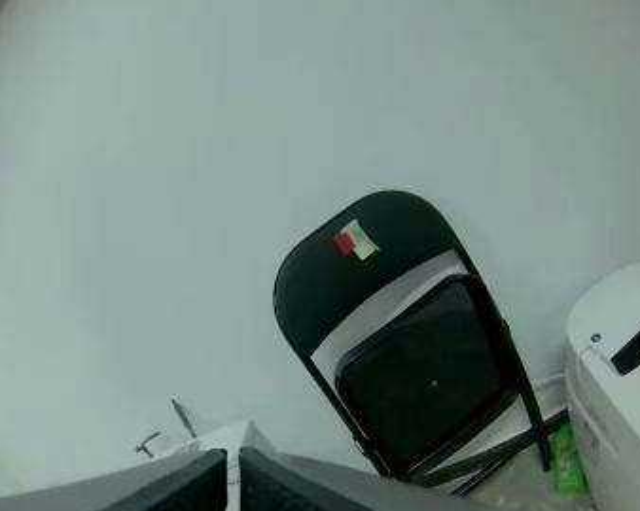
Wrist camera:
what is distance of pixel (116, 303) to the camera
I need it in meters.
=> That's 0.776 m.
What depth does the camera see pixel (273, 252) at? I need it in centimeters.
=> 74.7 cm or so.
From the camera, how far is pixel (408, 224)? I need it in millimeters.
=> The camera is 672 mm from pixel (408, 224).
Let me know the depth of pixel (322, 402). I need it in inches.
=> I'd estimate 32.3 in.
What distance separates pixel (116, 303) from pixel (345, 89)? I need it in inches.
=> 36.0 in
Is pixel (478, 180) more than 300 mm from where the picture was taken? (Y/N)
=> Y
